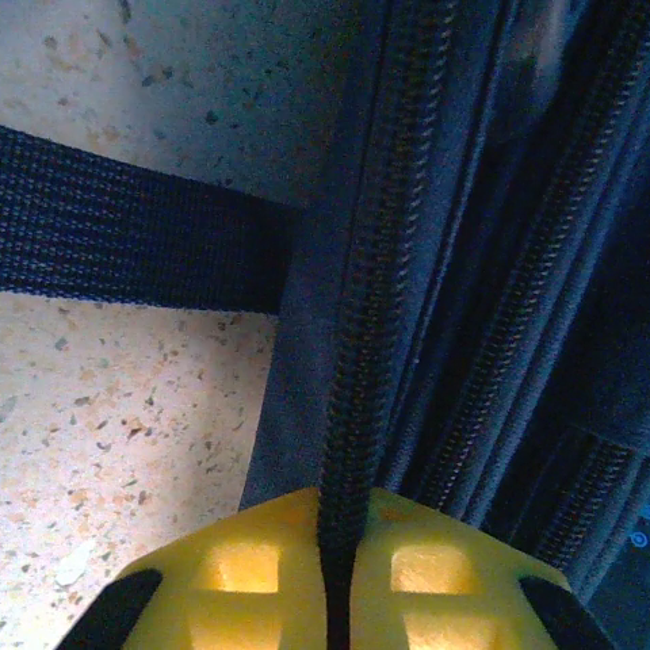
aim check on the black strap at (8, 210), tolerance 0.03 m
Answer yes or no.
No.
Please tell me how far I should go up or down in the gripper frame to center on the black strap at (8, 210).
Up 0.051 m.
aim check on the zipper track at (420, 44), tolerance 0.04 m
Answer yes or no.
No.
